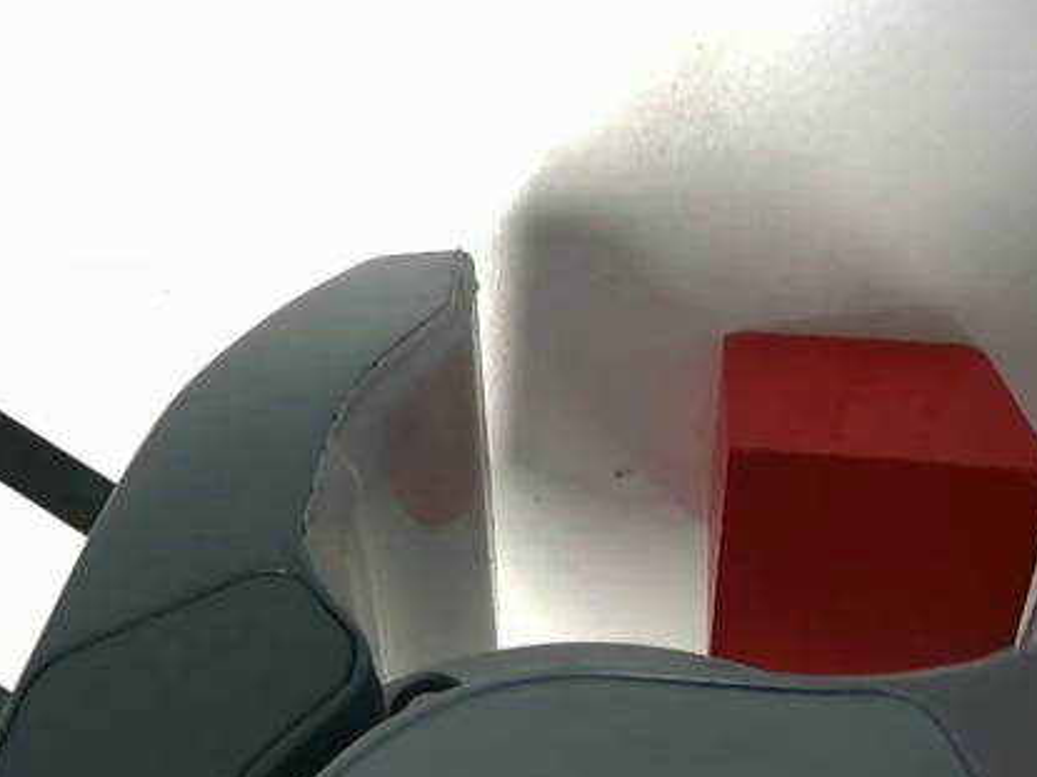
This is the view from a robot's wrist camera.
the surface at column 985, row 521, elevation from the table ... 4 cm.
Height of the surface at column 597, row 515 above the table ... 0 cm.
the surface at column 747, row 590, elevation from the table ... 4 cm.
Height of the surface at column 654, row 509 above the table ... 0 cm.
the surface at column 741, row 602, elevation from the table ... 4 cm.
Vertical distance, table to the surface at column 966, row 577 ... 4 cm.
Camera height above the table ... 16 cm.
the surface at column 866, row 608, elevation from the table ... 4 cm.
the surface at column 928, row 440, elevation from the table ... 3 cm.
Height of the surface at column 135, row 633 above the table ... 11 cm.
